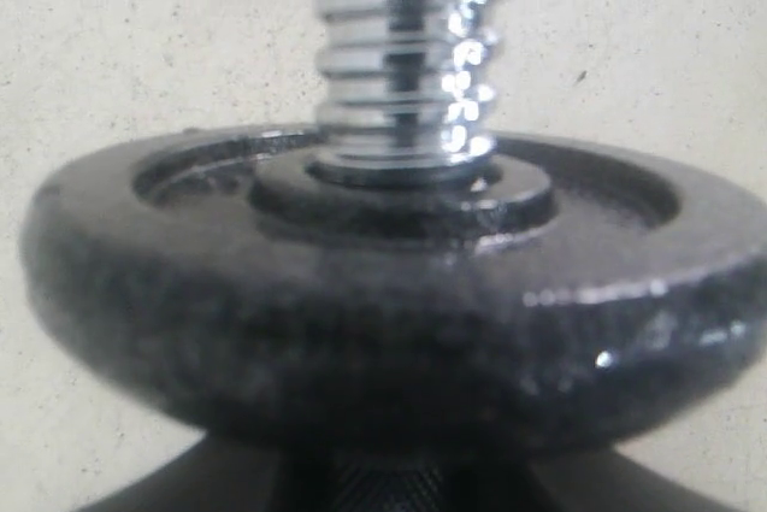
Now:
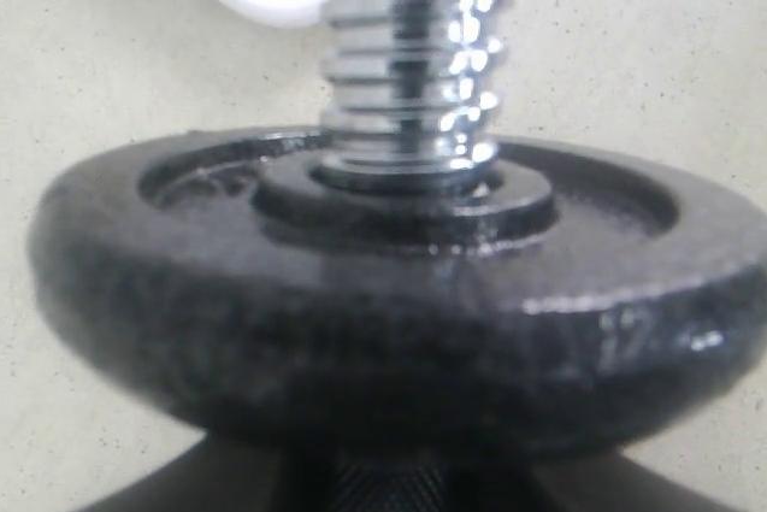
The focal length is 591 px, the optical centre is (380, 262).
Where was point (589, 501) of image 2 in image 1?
on the gripper
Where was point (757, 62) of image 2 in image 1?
out of view
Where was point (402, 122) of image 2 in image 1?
moved
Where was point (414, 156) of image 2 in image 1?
moved
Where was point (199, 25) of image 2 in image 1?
out of view
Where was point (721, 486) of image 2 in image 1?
[726, 419]
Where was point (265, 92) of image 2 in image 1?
out of view
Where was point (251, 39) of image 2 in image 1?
out of view
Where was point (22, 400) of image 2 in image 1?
out of view
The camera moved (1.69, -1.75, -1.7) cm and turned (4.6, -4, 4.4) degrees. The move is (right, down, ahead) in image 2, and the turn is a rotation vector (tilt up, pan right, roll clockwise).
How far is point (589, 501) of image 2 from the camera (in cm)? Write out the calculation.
Same point in image 1: it moves with the camera, so can't triangulate
Depth by eye ≈ 6.5 cm
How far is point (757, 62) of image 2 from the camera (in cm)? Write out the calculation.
Same point in image 1: out of view, so can't triangulate
Depth by eye ≈ 22.8 cm
